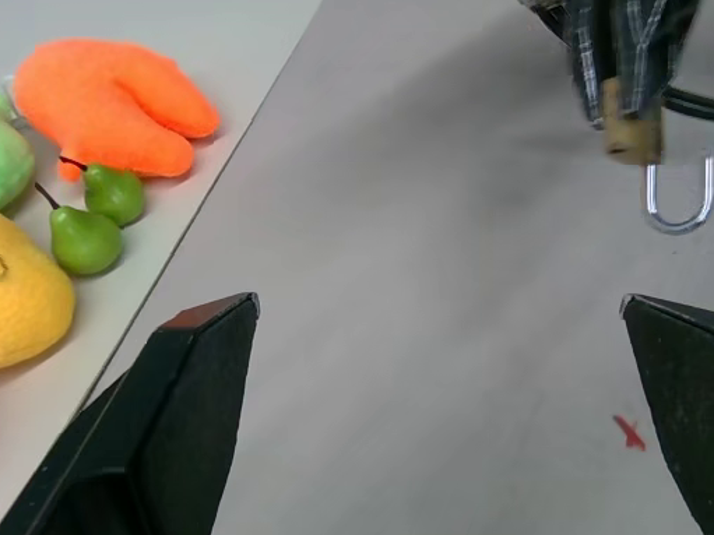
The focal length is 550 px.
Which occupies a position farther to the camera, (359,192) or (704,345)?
(359,192)

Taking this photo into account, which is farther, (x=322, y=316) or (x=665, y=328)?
(x=322, y=316)

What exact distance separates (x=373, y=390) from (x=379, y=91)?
0.610 ft

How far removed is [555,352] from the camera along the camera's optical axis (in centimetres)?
21.5

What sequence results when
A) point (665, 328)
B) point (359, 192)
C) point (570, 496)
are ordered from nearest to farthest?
point (665, 328), point (570, 496), point (359, 192)

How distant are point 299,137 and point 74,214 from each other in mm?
120

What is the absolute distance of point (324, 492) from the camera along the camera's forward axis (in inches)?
7.49

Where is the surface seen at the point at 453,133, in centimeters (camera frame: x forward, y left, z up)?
(29.4, -5.2, 7.2)

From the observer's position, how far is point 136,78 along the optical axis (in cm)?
28.1

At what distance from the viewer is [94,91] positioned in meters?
0.27

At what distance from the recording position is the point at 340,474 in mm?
194

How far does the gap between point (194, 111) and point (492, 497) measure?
0.23m

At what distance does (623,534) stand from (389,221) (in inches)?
6.29

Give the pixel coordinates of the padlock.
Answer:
(633, 141)

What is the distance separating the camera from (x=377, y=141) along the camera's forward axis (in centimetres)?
29.7

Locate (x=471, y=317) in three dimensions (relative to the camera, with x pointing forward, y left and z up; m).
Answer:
(0.228, -0.048, -0.021)

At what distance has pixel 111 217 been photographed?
10.35 inches

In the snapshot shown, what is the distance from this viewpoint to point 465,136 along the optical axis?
29.3 centimetres
